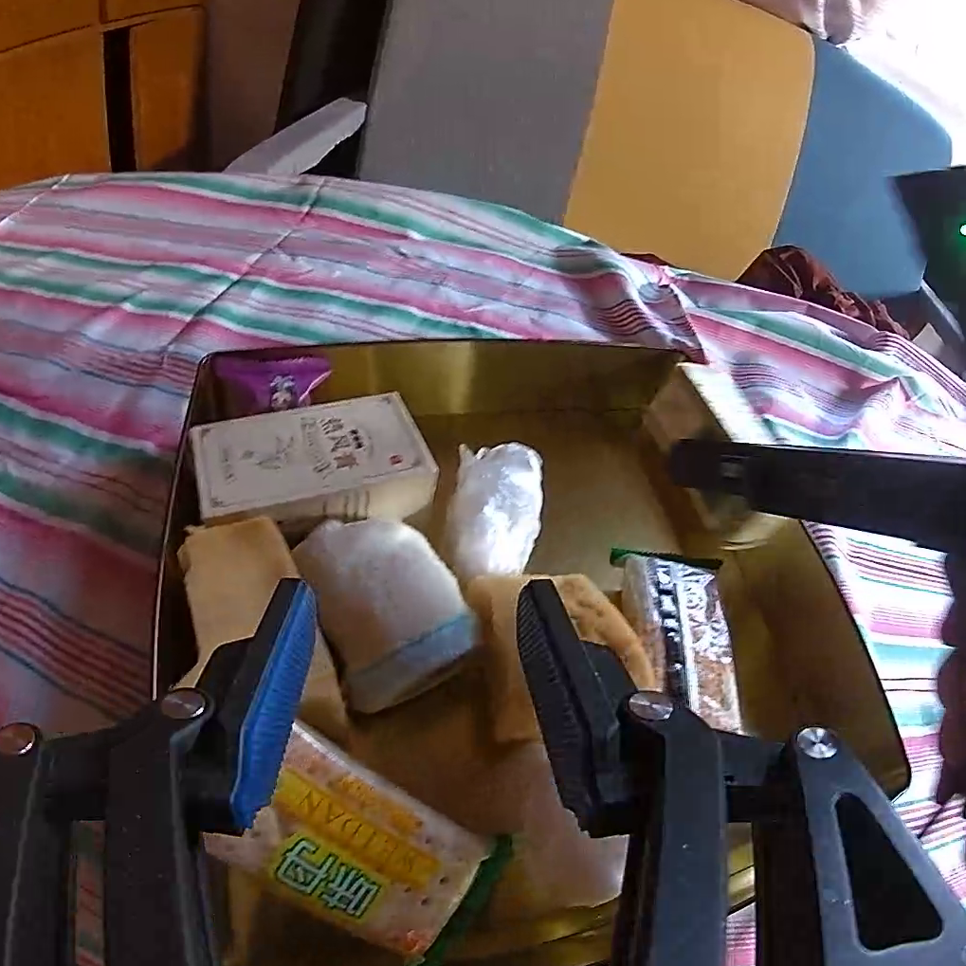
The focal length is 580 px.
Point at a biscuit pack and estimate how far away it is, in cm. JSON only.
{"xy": [360, 857], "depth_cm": 14.3}
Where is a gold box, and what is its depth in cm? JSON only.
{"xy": [522, 369], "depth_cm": 33.2}
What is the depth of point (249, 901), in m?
0.157
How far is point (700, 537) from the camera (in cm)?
30.2
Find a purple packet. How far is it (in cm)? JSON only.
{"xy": [276, 385], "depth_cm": 28.5}
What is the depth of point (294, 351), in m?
0.298
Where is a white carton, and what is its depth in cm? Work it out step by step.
Pixel: (308, 458)
Edge pixels: (198, 484), (429, 451)
Apparent size = sqrt((429 - 198)^2 + (484 - 451)^2) = 233 px
Actual size ≈ 10.0 cm
Distance from the camera = focal length * actual size / apparent size = 580 * 10.0 / 233 = 24.9 cm
